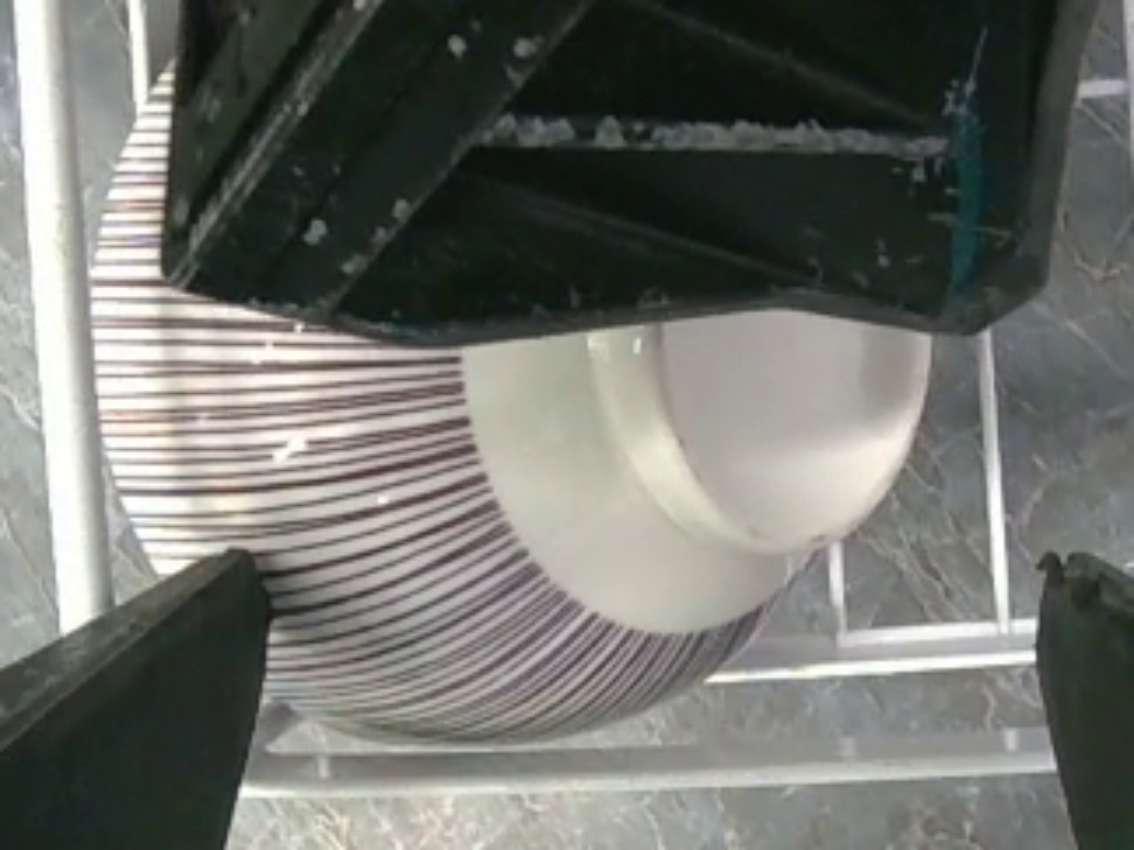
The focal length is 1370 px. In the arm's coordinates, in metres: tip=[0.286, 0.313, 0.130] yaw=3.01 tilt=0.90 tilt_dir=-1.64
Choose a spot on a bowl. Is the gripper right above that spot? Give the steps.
Bowl: at (509, 540)
Where the gripper would land: (644, 595)
Offset right in the image: about -0.013 m
Offset up in the image: about 0.006 m
Image right, in the arm's axes = (cos(yaw), sin(yaw)) = (cos(3.01), sin(3.01)) = (-0.991, 0.131)
Image up, in the arm's axes = (-sin(yaw), cos(yaw)) = (-0.131, -0.991)
Move = offset right * image right + offset up * image up = -0.013 * (-0.991, 0.131) + 0.006 * (-0.131, -0.991) = (0.012, -0.008) m
New position = tip + move = (0.286, 0.313) + (0.012, -0.008) = (0.298, 0.305) m
Length of the move = sqrt(0.012^2 + (-0.008)^2) = 0.014 m
Lined up (within 0.02 m)? 0.014 < 0.02, so yes
